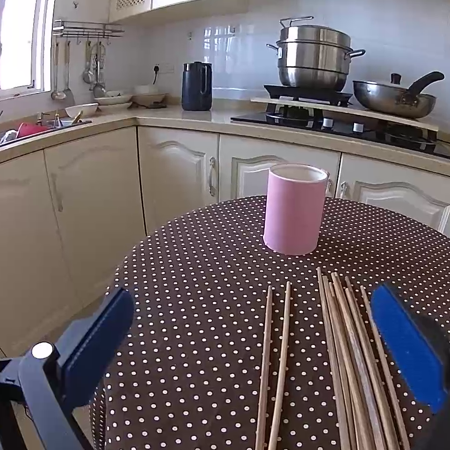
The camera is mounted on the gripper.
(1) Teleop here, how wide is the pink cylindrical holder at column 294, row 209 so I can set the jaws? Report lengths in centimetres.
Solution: 7.9 cm
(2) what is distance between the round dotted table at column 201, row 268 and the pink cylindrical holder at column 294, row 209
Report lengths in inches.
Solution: 5.6 in
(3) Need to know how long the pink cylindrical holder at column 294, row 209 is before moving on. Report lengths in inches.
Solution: 5.3 in
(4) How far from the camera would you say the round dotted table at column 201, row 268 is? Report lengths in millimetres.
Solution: 360 mm
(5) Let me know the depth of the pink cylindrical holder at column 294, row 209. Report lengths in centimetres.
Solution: 37.1 cm
